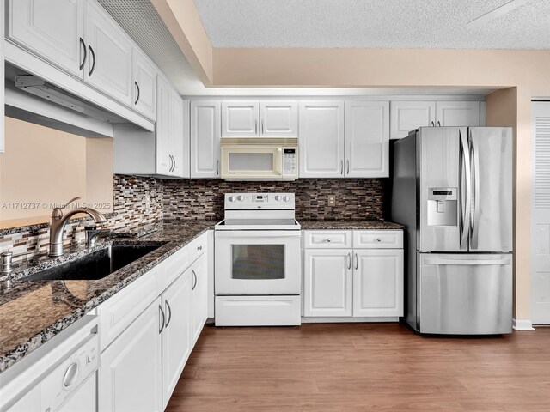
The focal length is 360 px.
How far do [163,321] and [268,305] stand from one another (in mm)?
1537

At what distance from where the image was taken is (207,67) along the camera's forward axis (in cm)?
295

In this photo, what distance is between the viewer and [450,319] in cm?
295

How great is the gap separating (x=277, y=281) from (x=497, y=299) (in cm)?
181

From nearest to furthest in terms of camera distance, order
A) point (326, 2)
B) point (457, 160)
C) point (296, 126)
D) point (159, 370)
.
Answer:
point (159, 370)
point (326, 2)
point (457, 160)
point (296, 126)

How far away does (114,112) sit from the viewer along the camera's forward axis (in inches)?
76.3

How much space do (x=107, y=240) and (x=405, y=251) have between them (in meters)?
2.44

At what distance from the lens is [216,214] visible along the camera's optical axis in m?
3.79

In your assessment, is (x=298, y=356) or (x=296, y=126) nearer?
(x=298, y=356)

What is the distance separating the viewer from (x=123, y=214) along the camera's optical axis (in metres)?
2.86

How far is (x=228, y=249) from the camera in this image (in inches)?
124

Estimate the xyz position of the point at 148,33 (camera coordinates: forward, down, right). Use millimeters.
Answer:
(2107, -1004, -738)

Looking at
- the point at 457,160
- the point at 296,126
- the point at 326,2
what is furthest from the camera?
the point at 296,126

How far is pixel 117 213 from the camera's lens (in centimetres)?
274

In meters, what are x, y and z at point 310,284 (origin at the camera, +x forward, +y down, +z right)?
(3.24, 0.70, 0.32)

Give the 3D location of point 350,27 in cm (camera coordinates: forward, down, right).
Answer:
(278, -137, 58)

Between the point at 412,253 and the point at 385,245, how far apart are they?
24 cm

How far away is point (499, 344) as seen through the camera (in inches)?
112

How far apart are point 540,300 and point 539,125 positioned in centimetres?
155

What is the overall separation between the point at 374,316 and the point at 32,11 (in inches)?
123

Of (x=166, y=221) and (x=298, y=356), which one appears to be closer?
(x=298, y=356)

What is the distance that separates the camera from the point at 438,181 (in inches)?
115

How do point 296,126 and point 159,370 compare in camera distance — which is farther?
point 296,126
